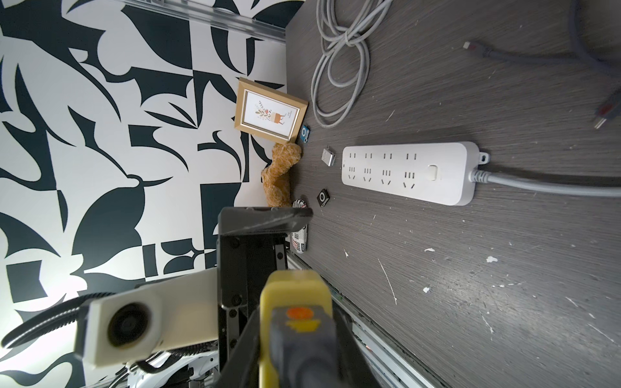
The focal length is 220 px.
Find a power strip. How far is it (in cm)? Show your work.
Pixel: (419, 171)
Edge pixels: (415, 144), (415, 198)
Span in the image = 198 - 144 = 54 px
Physical span ~ 7.3 cm
Distance from the camera = focal length * physical span / span in the image = 220 * 7.3 / 54 = 29.7 cm
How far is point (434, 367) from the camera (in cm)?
33.7
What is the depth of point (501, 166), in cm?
24.7
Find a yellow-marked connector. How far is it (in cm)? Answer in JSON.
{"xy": [296, 288], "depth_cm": 8.4}
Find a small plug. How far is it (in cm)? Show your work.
Pixel: (475, 47)
Edge pixels: (465, 42), (489, 54)
Span in the image = sqrt((489 - 465)**2 + (54 - 42)**2) = 27 px
Physical span ~ 3.0 cm
Distance from the camera = focal length * physical span / span in the image = 220 * 3.0 / 27 = 24.4 cm
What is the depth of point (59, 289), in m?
0.58
